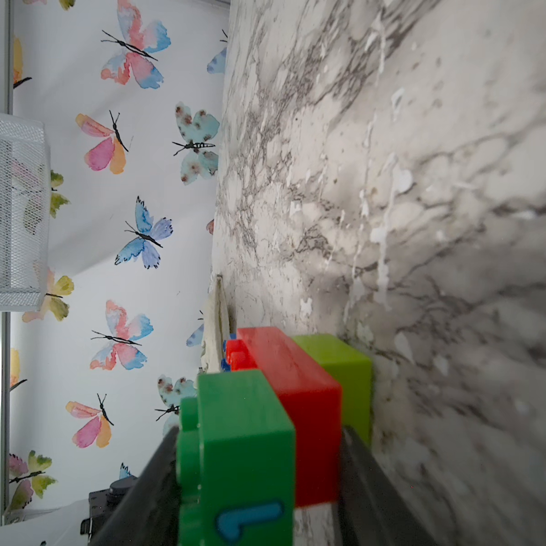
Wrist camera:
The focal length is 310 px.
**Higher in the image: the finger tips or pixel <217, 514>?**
the finger tips

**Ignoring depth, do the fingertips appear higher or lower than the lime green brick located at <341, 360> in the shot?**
lower

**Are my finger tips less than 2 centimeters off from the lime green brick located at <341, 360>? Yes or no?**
no

